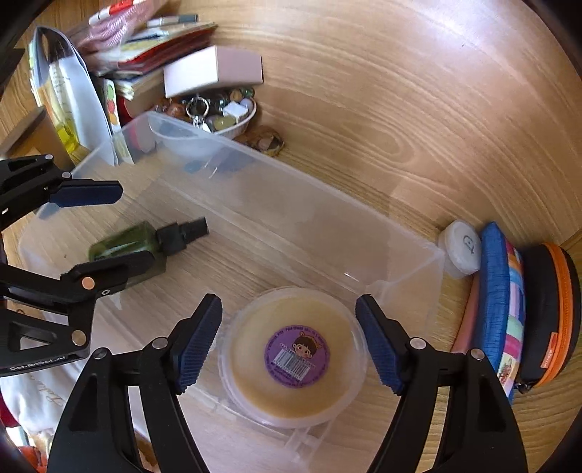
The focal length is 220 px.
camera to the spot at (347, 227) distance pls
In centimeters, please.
14 cm
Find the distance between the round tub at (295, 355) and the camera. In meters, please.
0.09 m
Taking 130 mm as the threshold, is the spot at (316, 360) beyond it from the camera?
nope
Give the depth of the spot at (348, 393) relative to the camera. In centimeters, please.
8 cm
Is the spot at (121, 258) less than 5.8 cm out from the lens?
nope
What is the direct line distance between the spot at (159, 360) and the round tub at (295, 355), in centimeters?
6 cm
